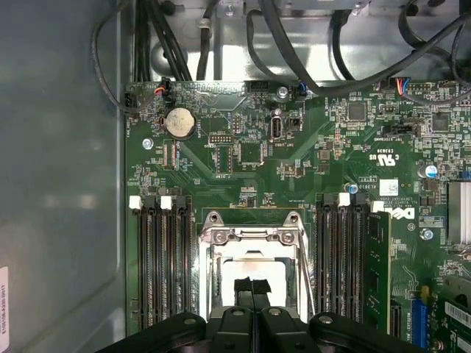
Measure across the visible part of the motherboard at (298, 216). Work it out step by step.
Real span ≈ 23.0 cm
Opposite edges: (126, 216), (466, 216)
Span in the image = 466 - 126 = 340 px
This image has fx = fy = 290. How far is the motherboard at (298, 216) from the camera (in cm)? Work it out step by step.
Distance = focal length × real span / span in the image = 290 × 23.0 / 340 = 19.6 cm
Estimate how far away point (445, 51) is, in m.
0.194
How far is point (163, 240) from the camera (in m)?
0.204
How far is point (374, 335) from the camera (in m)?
0.097
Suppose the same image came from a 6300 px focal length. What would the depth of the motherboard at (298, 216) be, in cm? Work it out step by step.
Distance = focal length × real span / span in the image = 6300 × 23.0 / 340 = 426.2 cm
